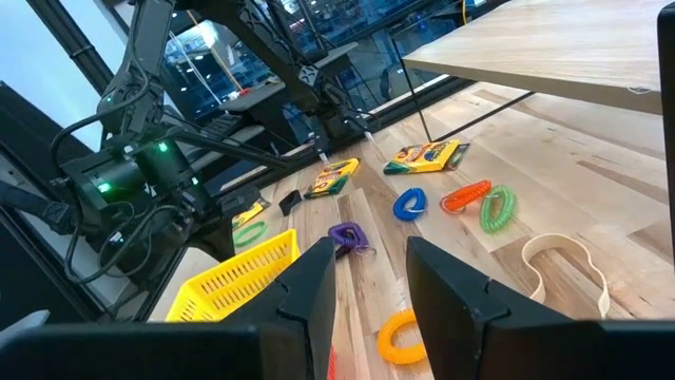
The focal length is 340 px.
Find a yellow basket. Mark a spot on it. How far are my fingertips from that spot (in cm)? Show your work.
Where the fingertips would meet: at (381, 249), depth: about 10.9 cm
Yellow basket: at (222, 289), depth: about 40.4 cm
Forward = object depth - fingertip depth = 40.4 - 10.9 = 29.5 cm
Right of the fingertips: about -16.0 cm
Down from the fingertips: about 9.8 cm
Distance = sqrt(forward^2 + right^2 + down^2) = sqrt(29.5^2 + (-16.0)^2 + 9.8^2) = 35.0 cm
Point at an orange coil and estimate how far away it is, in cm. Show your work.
Position in the image: (469, 193)
Opposite edges: (442, 207), (491, 183)
Size in the image = sqrt((491 - 442)^2 + (207 - 183)^2) = 55 px
Real size: about 5.9 cm
Distance = focal length * real size / size in the image = 340 * 5.9 / 55 = 36.5 cm
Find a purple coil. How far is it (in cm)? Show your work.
Position in the image: (341, 232)
Opposite edges: (328, 234), (364, 234)
Size in the image = 364 - 328 = 36 px
Real size: about 4.3 cm
Distance = focal length * real size / size in the image = 340 * 4.3 / 36 = 40.6 cm
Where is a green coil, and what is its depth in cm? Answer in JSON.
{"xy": [496, 223], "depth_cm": 32.6}
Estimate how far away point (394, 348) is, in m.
0.26
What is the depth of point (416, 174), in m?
0.49
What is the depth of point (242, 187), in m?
0.79
